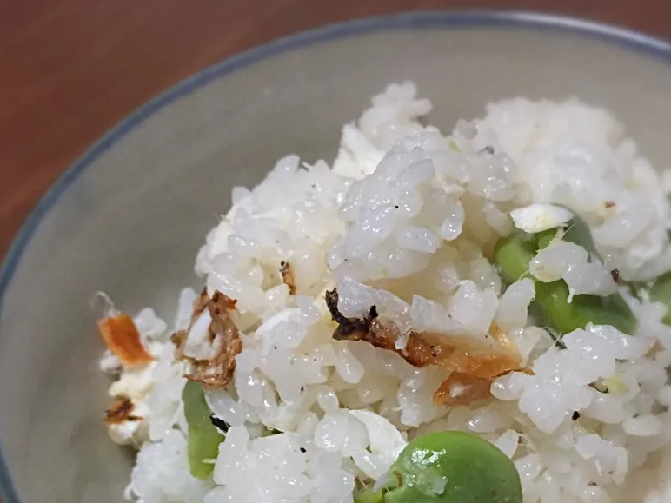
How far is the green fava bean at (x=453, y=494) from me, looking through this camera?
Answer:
7.7 in
